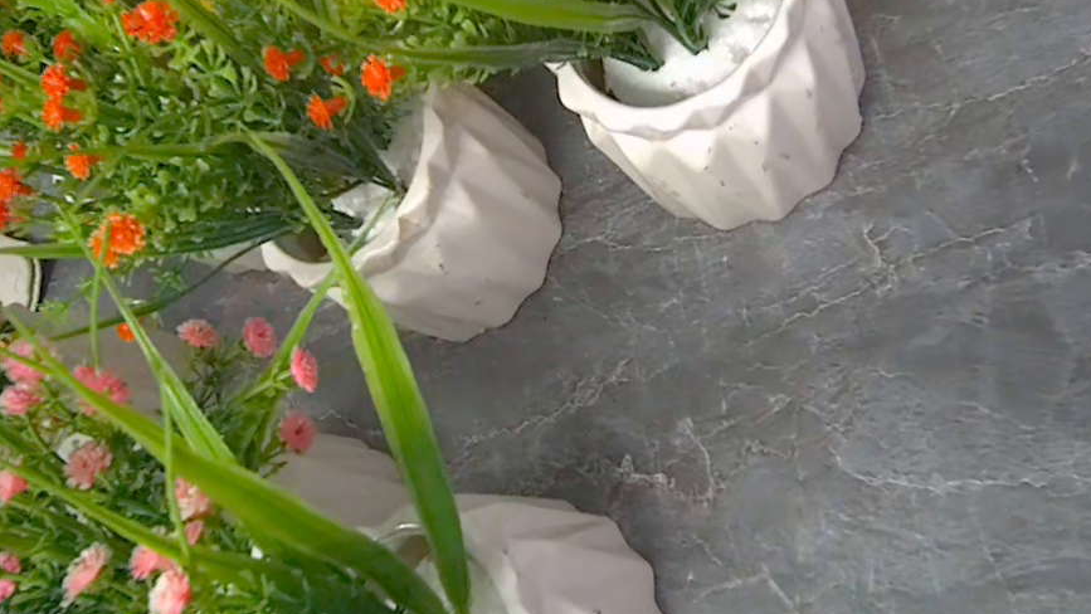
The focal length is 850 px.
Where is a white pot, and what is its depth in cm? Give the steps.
Position in the image: (732, 152)
Edge pixels: (621, 167), (856, 41)
Size in pixels = √((856 − 621)² + (167 − 41)²) = 267 px
Physical size ≈ 7.9 cm
Distance = focal length × physical size / size in pixels = 850 × 7.9 / 267 = 25.1 cm
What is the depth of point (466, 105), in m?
0.29
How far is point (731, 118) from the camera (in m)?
0.24
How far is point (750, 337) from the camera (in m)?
0.29
